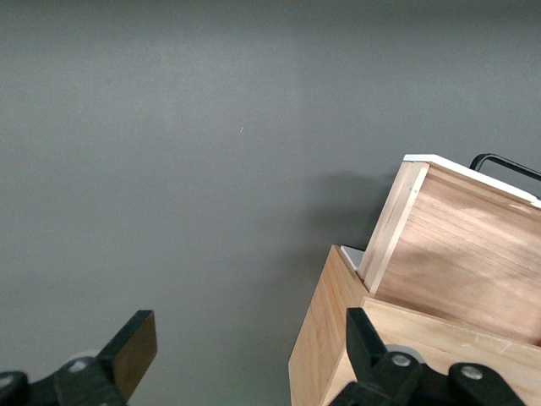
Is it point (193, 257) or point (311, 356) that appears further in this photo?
point (193, 257)

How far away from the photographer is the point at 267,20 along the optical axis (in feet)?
1.670

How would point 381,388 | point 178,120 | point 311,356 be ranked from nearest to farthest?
1. point 381,388
2. point 311,356
3. point 178,120

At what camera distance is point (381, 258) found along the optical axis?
411 millimetres

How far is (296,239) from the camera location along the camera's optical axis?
1.919ft

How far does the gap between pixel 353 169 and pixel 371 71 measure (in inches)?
6.27

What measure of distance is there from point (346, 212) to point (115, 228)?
0.410 metres

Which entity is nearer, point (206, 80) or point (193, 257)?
point (206, 80)

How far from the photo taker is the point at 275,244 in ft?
1.925

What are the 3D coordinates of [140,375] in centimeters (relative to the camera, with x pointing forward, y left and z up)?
(13.3, 5.4, -6.9)

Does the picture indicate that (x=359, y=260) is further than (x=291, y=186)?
No

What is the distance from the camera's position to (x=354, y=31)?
51.2 cm

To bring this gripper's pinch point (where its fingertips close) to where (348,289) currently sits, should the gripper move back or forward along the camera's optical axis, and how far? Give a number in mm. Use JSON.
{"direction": "forward", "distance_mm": 274}

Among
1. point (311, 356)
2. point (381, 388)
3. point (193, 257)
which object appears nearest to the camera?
point (381, 388)

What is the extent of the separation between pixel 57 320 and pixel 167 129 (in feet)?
1.394

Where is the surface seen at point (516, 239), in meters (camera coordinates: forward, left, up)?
(0.464, -0.347, -0.047)

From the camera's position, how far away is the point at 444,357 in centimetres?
39.5

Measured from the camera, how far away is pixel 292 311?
0.615 meters

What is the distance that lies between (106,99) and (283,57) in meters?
0.298

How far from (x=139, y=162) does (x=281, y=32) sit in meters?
0.314

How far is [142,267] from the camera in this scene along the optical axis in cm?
59.7

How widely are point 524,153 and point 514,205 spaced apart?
0.610 ft

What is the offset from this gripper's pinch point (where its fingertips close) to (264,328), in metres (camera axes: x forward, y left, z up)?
(0.459, 0.007, -0.170)

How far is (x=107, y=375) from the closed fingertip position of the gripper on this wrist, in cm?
7.0

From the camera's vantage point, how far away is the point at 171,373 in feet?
2.114

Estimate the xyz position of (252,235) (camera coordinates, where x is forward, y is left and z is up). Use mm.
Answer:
(583, 37, -51)

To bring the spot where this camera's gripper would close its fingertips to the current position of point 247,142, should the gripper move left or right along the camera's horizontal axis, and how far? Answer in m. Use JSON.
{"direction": "left", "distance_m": 0.033}
